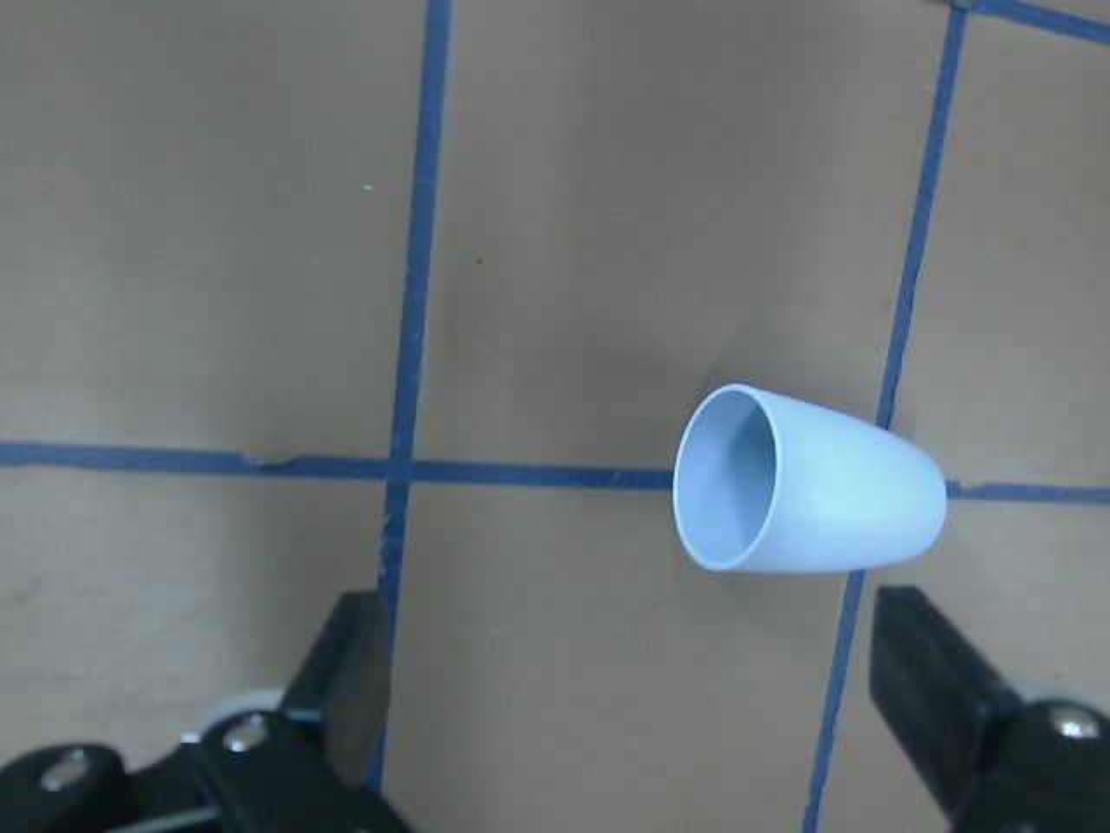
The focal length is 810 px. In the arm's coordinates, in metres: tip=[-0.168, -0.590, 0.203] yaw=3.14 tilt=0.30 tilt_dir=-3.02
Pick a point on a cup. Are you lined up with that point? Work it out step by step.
Cup: at (788, 485)
Where the gripper would land: (468, 426)
Offset right in the picture ~ 0.113 m
Offset up in the picture ~ -0.017 m
Picture right, in the arm's axes = (cos(yaw), sin(yaw)) = (cos(3.14), sin(3.14)) = (-1.000, 0.002)
Picture up, in the arm's axes = (-sin(yaw), cos(yaw)) = (-0.002, -1.000)
Move = offset right * picture right + offset up * picture up = 0.113 * (-1.000, 0.002) + (-0.017) * (-0.002, -1.000) = (-0.113, 0.017) m
New position = tip + move = (-0.168, -0.590) + (-0.113, 0.017) = (-0.281, -0.573) m
Distance to move = sqrt((-0.113)**2 + 0.017**2) = 0.114 m
Lined up (within 0.02 m)? 0.114 >= 0.02, so no
